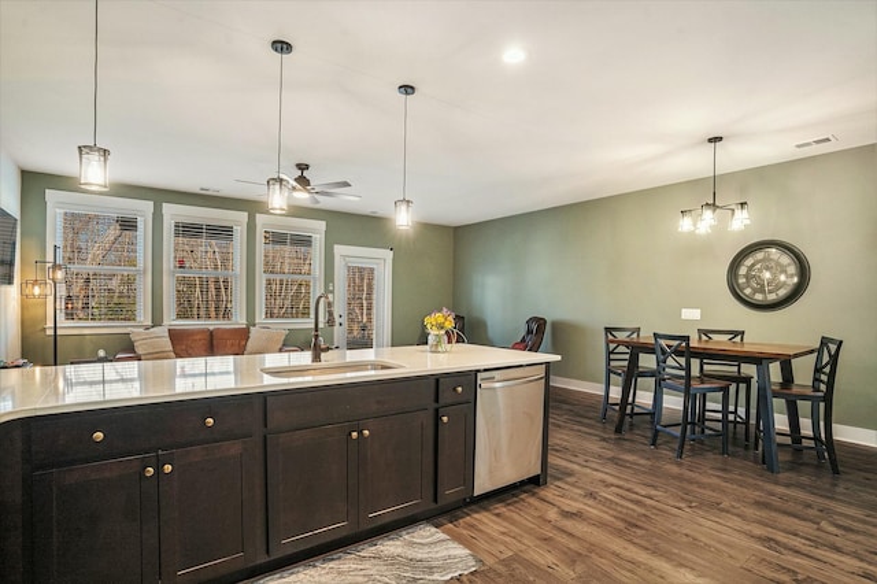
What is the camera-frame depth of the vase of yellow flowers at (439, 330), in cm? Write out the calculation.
Opposite edges: (443, 308), (443, 352)
Actual size parallel to the image plane ≈ 32.2 cm
Size in the image = 352 - 308 = 44 px
Focal length ≈ 450 px
Depth = focal length · actual size / size in the image = 450 · 32.2 / 44 = 329.3 cm
